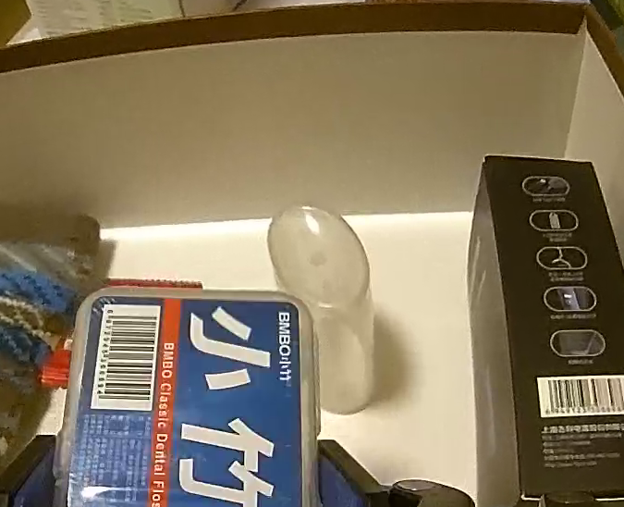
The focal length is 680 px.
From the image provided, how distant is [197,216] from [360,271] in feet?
0.434

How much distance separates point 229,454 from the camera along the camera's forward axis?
0.122 m

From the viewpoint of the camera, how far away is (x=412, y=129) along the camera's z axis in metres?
0.293

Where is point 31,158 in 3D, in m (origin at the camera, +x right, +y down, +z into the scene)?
(-0.131, -0.046, 0.307)

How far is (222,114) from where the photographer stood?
28.9cm

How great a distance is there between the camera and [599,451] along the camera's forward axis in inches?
6.81

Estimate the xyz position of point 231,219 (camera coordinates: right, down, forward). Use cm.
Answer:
(-3.9, -1.7, 33.8)

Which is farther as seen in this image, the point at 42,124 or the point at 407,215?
the point at 407,215

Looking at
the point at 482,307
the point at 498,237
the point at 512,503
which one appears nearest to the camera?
the point at 512,503

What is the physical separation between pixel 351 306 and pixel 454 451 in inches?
3.14

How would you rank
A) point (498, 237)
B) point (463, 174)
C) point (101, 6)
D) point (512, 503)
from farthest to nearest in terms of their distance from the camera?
point (101, 6), point (463, 174), point (498, 237), point (512, 503)

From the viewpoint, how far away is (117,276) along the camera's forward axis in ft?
1.073

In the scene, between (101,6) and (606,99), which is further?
(101,6)

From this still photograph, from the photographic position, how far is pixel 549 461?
17.3cm

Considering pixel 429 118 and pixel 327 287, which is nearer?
pixel 327 287

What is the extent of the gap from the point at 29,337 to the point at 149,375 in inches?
7.02

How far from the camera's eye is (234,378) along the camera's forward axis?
131 millimetres

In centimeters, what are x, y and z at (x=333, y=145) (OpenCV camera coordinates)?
(1.0, -4.7, 30.3)

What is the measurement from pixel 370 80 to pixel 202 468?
0.195 metres

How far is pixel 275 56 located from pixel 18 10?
3.620 feet

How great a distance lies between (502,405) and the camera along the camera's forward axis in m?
0.206

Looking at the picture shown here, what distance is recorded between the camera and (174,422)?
0.408 feet

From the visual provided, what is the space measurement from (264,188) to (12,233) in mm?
126
